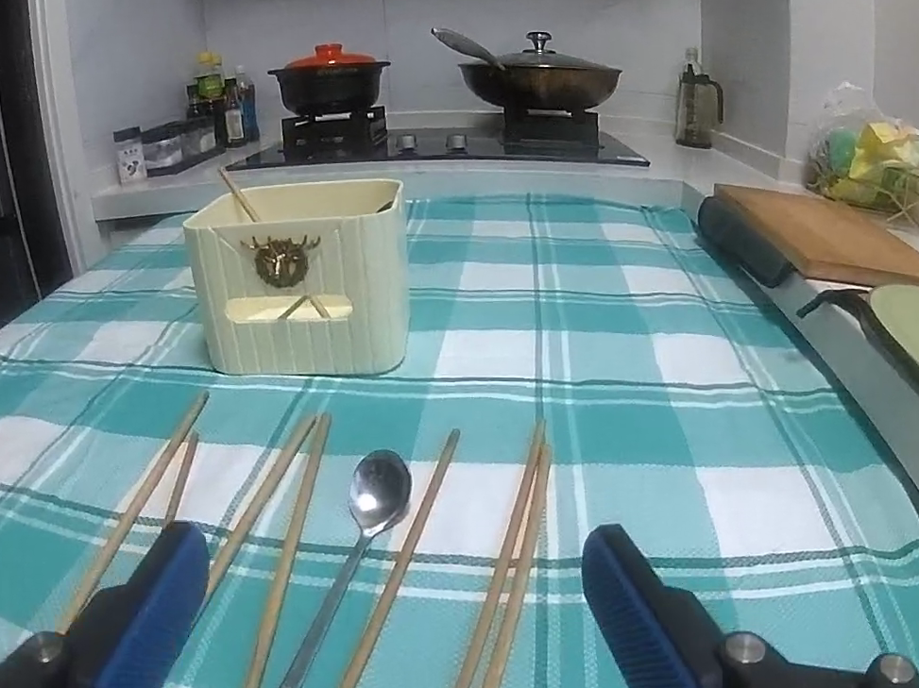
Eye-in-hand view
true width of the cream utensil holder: 6.2 in
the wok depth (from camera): 35.4 in
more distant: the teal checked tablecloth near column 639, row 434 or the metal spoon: the teal checked tablecloth
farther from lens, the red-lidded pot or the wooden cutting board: the red-lidded pot
